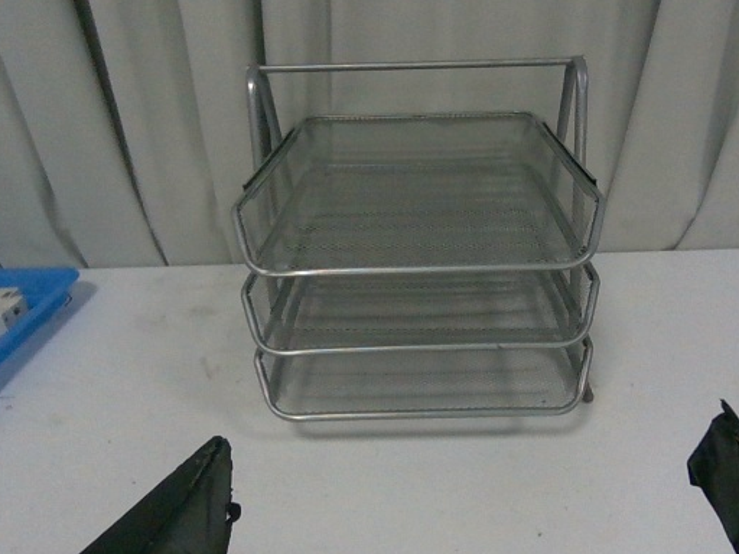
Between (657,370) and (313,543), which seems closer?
(313,543)

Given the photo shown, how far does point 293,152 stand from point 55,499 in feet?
1.322

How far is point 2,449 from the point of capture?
482 millimetres

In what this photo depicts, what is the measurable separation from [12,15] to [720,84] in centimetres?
73.0

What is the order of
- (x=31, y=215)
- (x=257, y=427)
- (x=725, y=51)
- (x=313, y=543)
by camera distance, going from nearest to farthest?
(x=313, y=543) → (x=257, y=427) → (x=725, y=51) → (x=31, y=215)

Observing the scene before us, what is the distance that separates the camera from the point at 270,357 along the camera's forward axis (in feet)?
1.805

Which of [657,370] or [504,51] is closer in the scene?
[657,370]

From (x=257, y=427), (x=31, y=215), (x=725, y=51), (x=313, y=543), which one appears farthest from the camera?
(x=31, y=215)

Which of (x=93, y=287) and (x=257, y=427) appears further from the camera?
(x=93, y=287)

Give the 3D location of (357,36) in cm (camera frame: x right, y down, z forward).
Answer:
(-1.2, -24.7, 60.6)

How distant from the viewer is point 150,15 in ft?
1.980

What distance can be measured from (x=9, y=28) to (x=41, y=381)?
0.352 m

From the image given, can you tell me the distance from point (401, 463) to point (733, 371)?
329 millimetres

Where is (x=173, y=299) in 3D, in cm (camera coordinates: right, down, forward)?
(-22.7, 2.7, 68.1)

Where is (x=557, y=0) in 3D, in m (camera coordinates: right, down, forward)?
(0.189, -0.276, 0.578)

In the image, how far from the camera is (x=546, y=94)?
62.0 centimetres

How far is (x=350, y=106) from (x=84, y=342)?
38.0 cm

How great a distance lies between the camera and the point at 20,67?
0.616m

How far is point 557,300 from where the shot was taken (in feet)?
1.500

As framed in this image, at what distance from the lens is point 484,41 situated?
60.4 centimetres

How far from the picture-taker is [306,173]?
677 mm

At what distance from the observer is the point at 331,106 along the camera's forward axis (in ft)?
2.107

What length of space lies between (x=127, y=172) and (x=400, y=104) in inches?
12.99
